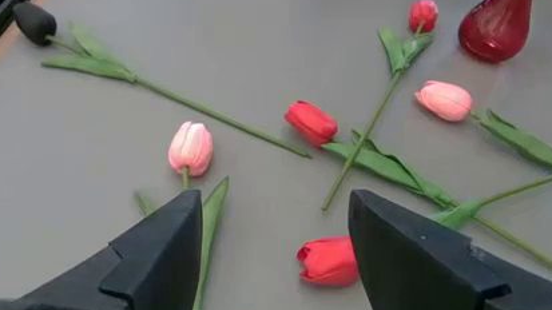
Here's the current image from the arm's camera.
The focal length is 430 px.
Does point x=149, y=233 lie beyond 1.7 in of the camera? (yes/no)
Yes
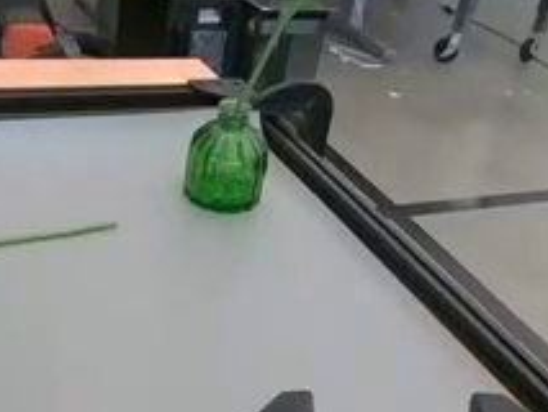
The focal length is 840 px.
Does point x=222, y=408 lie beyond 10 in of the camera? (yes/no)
Yes
